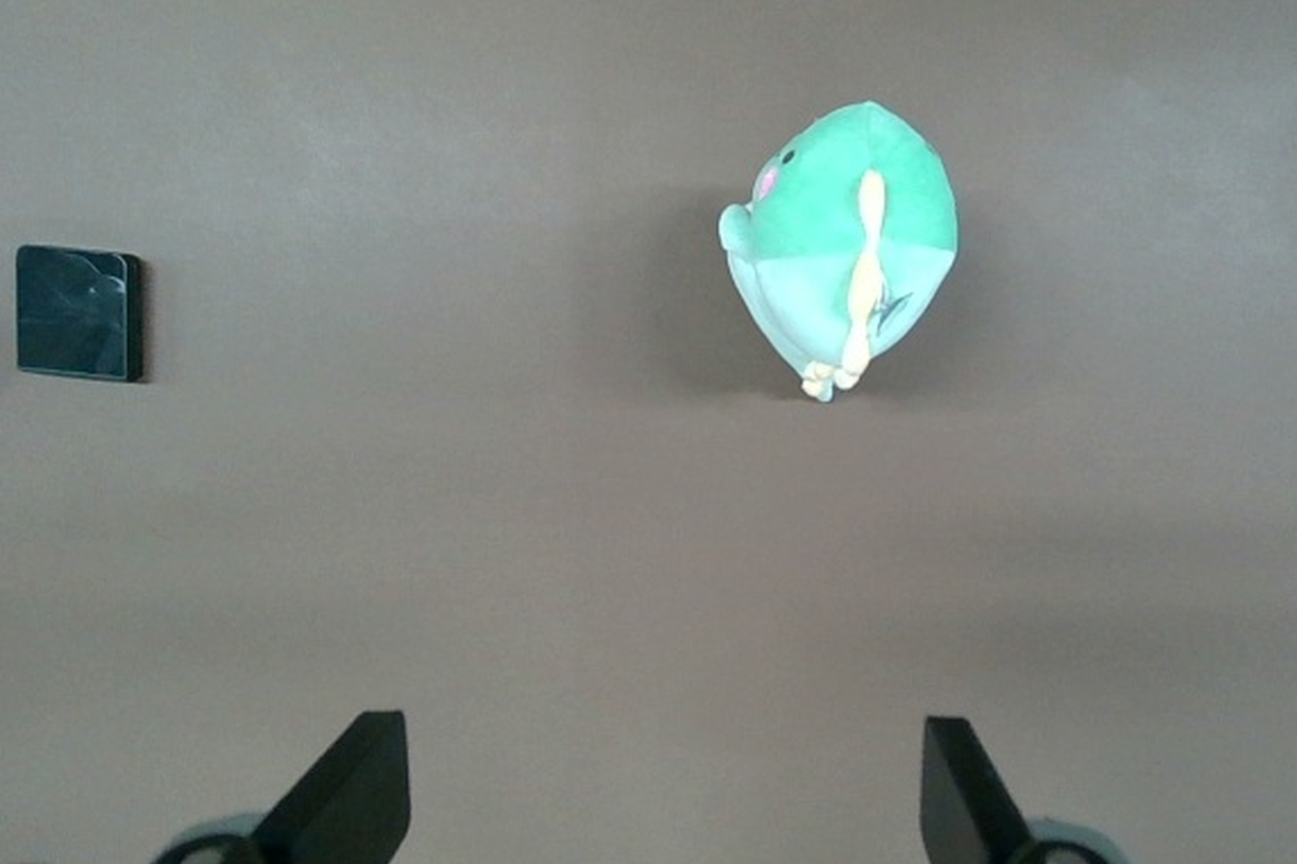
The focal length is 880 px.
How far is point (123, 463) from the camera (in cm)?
60.0
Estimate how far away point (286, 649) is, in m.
0.62
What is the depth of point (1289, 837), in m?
0.64
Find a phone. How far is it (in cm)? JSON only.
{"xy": [80, 314], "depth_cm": 57.1}
